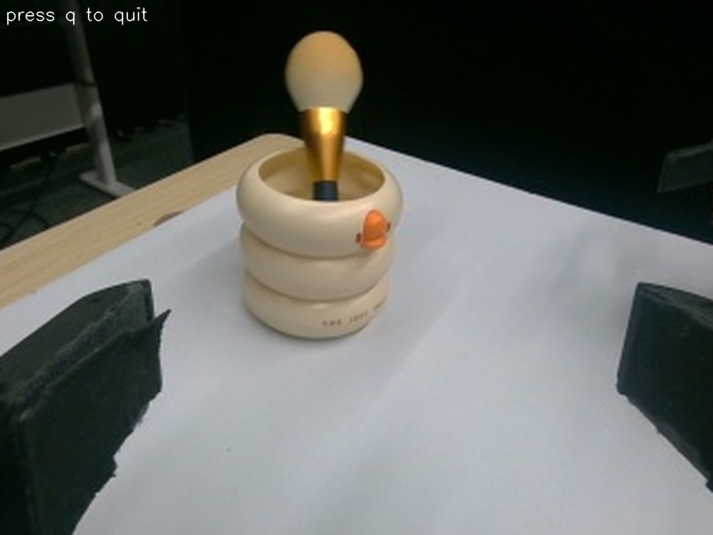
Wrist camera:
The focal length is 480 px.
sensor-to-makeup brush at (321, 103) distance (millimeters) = 303
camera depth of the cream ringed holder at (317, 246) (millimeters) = 269
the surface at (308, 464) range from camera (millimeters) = 247
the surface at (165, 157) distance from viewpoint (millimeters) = 2091
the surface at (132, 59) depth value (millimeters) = 2109
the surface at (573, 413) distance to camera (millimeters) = 290
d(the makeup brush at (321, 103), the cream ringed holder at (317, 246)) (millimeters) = 98
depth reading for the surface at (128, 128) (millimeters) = 2232
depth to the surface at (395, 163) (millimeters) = 558
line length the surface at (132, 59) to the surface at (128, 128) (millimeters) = 310
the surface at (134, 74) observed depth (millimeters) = 2145
